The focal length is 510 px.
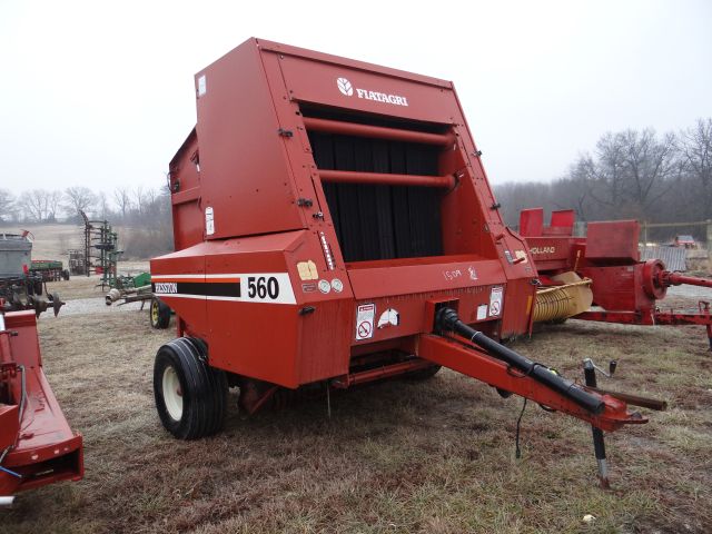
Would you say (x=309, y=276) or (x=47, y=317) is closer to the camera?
(x=309, y=276)

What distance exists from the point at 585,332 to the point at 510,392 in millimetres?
5175

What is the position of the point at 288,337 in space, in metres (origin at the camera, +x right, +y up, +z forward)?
(-0.37, -0.39, 2.84)

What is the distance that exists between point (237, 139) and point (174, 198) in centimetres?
160

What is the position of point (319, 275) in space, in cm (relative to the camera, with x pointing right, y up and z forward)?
(-20, -5, 291)

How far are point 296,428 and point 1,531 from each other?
1849mm

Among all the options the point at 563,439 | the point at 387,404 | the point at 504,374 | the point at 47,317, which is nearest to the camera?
the point at 504,374

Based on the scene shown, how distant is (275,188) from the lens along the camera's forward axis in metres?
3.21

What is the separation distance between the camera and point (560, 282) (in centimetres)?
727

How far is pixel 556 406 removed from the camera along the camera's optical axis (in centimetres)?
260

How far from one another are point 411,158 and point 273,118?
135 centimetres

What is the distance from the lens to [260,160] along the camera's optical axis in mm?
3340

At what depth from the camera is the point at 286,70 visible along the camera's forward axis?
343cm

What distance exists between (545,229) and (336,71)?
573cm

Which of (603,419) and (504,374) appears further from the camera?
(504,374)

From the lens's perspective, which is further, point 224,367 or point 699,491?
point 224,367

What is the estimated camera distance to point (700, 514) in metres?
2.50

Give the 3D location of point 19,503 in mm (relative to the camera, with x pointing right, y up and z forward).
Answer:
(-1862, -1308, 2844)

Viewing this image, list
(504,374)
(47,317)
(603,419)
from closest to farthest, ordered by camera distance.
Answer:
(603,419) < (504,374) < (47,317)

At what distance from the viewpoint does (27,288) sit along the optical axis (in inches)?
574

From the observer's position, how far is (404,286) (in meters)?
3.27

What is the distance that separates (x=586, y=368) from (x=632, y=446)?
1081 mm

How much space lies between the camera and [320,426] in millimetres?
3881
